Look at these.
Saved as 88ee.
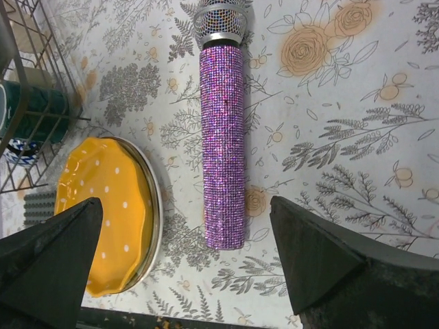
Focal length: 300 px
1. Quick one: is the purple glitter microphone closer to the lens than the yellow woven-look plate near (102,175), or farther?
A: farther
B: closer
B
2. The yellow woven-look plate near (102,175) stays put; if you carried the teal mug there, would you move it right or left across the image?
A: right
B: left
A
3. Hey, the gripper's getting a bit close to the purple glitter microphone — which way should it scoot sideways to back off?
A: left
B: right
A
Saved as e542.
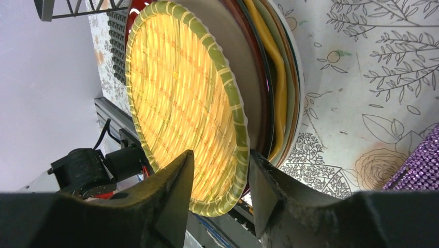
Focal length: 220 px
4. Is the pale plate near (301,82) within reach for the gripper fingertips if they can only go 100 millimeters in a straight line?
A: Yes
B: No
A
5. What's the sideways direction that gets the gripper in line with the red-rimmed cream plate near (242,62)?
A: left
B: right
B
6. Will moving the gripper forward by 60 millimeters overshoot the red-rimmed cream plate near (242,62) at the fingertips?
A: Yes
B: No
A
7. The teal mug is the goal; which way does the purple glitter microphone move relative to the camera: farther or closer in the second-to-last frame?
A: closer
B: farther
B
